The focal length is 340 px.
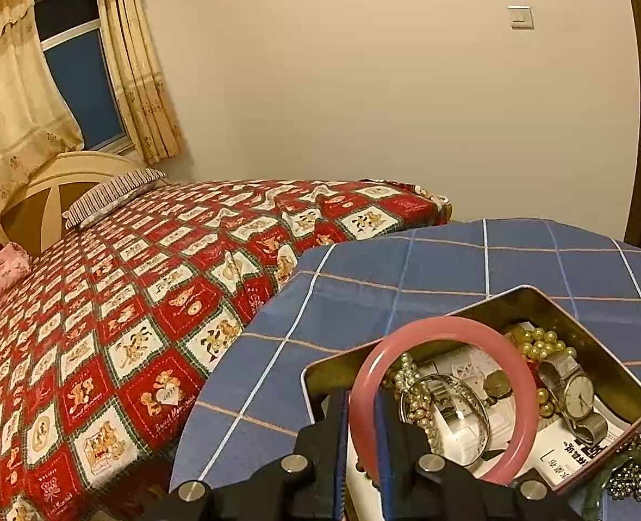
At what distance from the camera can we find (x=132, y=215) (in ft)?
4.101

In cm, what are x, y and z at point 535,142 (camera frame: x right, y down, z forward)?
(81.2, -50.1, 105.8)

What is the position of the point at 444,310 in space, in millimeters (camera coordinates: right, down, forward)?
(120, 47, 306)

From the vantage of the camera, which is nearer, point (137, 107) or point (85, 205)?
point (85, 205)

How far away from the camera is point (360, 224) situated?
20.55 inches

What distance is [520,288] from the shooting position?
23.7cm

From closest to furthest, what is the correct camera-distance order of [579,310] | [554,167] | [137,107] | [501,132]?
[579,310] < [554,167] < [501,132] < [137,107]

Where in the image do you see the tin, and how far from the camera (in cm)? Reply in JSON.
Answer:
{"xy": [638, 390], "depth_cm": 12.5}

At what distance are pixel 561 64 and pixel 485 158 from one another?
550 millimetres

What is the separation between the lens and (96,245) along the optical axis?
1051 mm

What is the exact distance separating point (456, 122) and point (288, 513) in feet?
4.885

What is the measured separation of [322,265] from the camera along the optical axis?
1.257 feet

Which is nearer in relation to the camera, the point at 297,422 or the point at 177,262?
the point at 297,422

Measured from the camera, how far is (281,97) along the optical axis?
1.864 metres

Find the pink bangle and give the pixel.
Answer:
[441, 323]

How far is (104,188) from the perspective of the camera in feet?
5.186

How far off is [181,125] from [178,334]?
7.161 ft

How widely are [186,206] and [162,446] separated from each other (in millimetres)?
846

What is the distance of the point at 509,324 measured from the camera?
25.7cm
